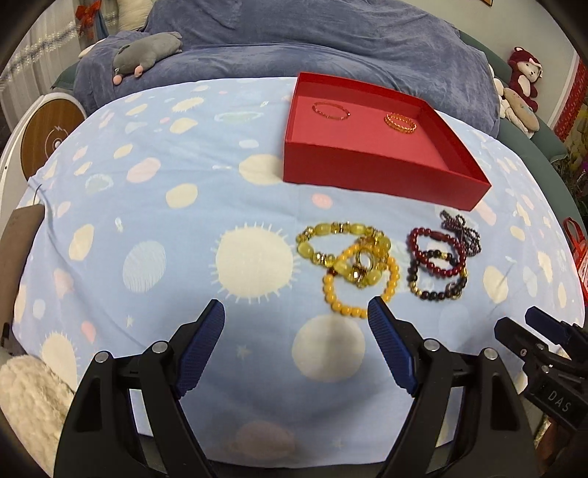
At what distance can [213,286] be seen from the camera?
158 mm

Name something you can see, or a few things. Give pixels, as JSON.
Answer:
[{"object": "chunky gold bangle", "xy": [401, 122]}, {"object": "red bead bracelet", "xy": [437, 270]}, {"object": "blue-covered sofa", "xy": [294, 40]}, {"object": "dark bead bracelet", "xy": [434, 294]}, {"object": "thin gold bangle", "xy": [331, 110]}, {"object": "round wooden disc", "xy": [48, 136]}]

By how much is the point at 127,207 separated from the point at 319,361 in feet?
0.757

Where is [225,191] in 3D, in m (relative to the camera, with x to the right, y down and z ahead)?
(-0.067, -0.047, 0.209)

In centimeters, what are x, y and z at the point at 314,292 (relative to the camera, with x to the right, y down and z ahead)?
(1.5, 3.9, 16.2)

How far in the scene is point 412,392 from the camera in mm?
60

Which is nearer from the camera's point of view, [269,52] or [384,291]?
[384,291]

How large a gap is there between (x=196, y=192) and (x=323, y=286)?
149 millimetres

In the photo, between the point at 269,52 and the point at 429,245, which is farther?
the point at 269,52

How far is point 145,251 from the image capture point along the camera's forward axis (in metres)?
0.167

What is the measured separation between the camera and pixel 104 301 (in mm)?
136

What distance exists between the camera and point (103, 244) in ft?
0.539

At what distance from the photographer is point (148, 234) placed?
0.176 meters

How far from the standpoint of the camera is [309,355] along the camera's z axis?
137 mm

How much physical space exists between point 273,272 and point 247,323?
43mm

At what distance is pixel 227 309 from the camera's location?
0.150m

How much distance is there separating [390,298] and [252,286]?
0.106 meters

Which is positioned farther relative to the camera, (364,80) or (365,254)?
(364,80)
